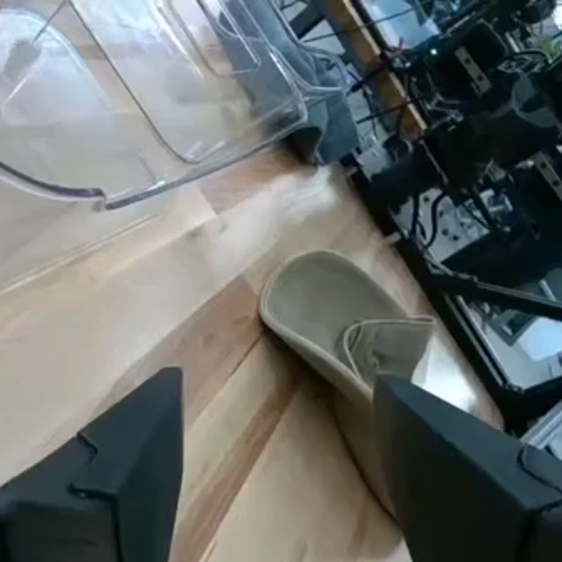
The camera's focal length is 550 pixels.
[request] remaining fingertip advance to the tan bucket hat seen at (329, 309)? Report lengths in inches.
[reply] 12.7in
[request] Identify whether the tan bucket hat seen at (329, 309) is left or right of the gripper in the image.
[reply] right
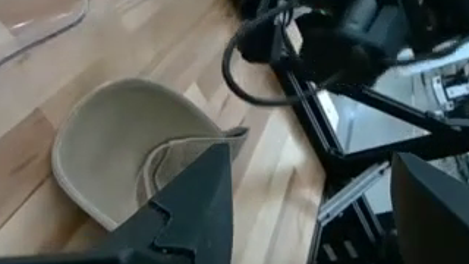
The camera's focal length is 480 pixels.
[request] remaining fingertip advance to the tan bucket hat seen at (137, 132)? Report lengths in inches.
[reply] 11.3in
[request] Identify whether the tan bucket hat seen at (137, 132) is left or right of the gripper in the image.
[reply] left
